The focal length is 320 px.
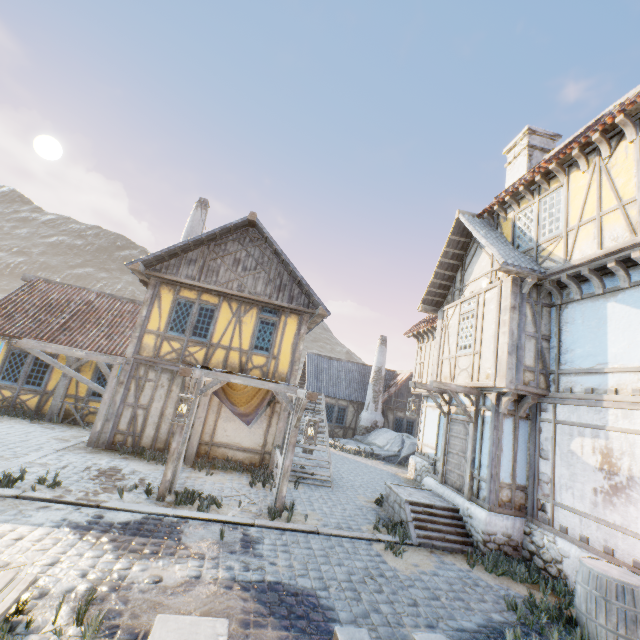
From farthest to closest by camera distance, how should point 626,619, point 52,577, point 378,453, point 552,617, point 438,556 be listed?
1. point 378,453
2. point 438,556
3. point 552,617
4. point 626,619
5. point 52,577

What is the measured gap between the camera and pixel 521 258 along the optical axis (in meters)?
8.59

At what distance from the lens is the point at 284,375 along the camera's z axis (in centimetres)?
1191

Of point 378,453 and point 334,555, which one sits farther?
point 378,453

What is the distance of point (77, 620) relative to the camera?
140 inches

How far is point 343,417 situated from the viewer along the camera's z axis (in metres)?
23.3

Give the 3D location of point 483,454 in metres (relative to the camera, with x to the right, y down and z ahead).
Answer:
(4.35, 3.58, 8.52)

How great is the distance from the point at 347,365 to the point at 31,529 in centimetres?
2179

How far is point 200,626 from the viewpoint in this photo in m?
3.36

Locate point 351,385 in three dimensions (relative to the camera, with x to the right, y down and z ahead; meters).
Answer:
(2.39, 4.97, 24.30)

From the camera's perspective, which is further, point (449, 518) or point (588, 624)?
point (449, 518)

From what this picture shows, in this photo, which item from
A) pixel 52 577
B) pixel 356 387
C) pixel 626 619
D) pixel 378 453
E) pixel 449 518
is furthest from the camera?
pixel 356 387

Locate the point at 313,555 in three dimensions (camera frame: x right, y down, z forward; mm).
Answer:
(-124, 4508, 6125)

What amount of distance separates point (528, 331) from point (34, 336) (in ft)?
56.8

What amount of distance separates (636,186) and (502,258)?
270cm

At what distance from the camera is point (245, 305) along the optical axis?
12078 mm

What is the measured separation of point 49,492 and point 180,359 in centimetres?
515

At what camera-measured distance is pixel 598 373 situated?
701 cm

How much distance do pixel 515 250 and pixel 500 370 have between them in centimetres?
359

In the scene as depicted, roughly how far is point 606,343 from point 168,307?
1257cm

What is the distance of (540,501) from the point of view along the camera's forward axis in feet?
25.0

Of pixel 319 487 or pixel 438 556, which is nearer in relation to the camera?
pixel 438 556

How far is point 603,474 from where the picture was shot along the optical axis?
6469 mm
